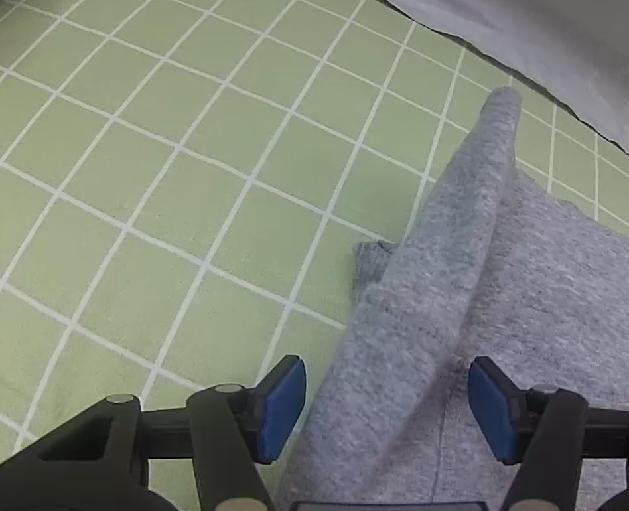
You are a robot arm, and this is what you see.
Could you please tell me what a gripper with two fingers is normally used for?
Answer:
It is normally used for grasping and holding objects.
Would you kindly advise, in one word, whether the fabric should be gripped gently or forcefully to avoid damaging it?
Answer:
Gently
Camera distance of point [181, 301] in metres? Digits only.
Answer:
0.192
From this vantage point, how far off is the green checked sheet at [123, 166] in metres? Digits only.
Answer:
0.211
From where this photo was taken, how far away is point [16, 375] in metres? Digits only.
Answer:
0.163
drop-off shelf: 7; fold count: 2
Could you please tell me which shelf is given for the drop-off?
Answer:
The drop-off shelf is number 7.
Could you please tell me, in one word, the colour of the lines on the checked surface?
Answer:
White
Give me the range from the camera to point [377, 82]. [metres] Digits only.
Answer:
0.273
